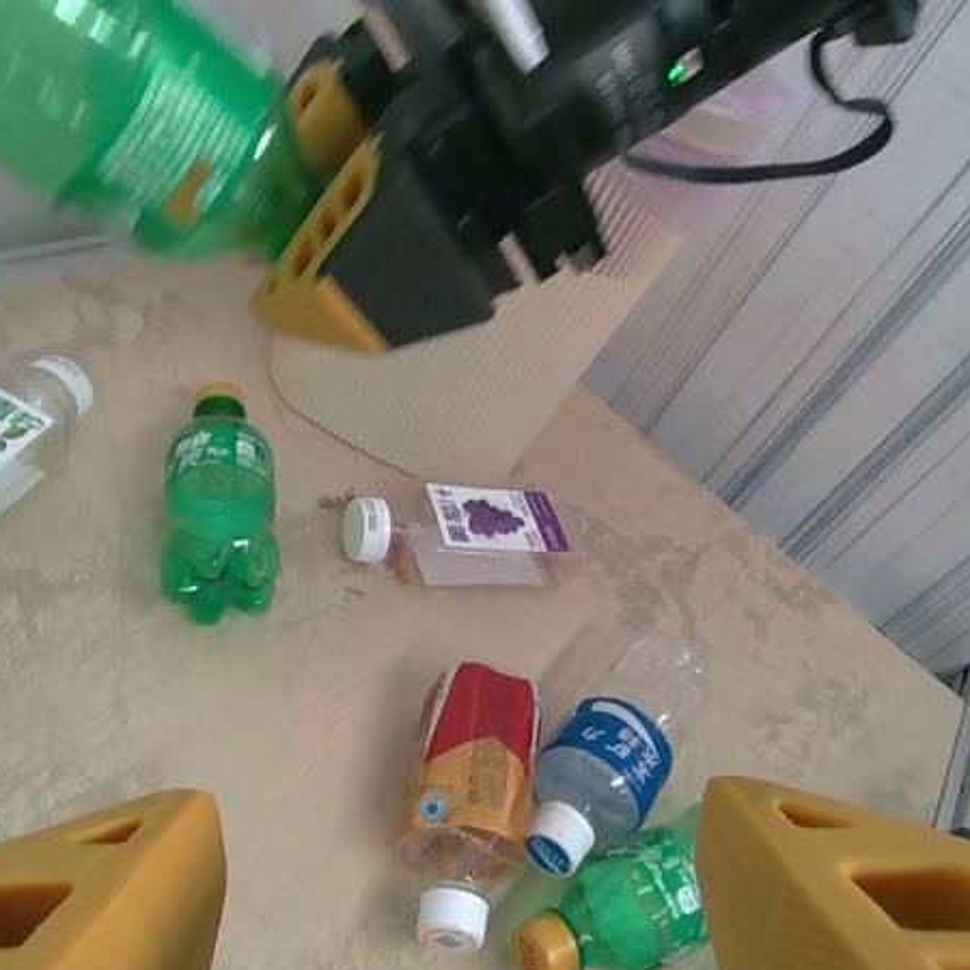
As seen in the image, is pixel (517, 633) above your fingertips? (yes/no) Yes.
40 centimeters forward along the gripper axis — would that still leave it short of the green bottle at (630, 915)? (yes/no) No.
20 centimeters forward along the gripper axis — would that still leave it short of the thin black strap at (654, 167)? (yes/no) Yes.
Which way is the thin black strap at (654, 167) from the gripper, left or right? Right.
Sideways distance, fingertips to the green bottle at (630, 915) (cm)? Right 8 centimeters.
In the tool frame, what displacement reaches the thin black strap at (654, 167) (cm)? Right 10 centimeters, then up 4 centimeters, then forward 38 centimeters.
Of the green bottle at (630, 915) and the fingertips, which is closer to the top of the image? The fingertips.
